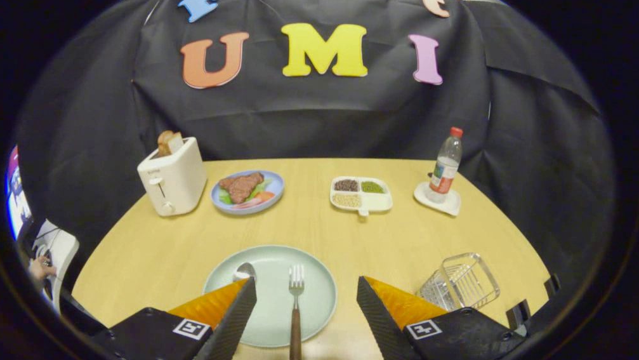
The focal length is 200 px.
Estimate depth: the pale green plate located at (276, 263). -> 31.8 cm
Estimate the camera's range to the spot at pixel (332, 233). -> 40.5 cm
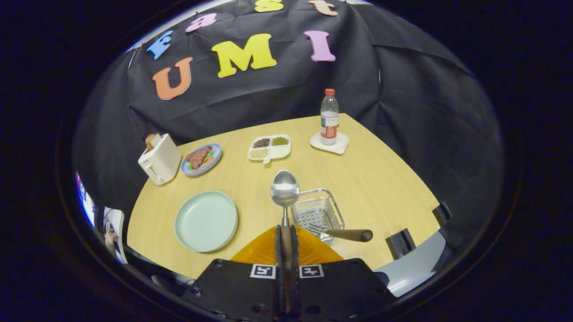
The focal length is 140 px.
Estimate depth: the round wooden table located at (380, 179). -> 35.9 cm
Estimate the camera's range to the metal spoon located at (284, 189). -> 17.1 cm
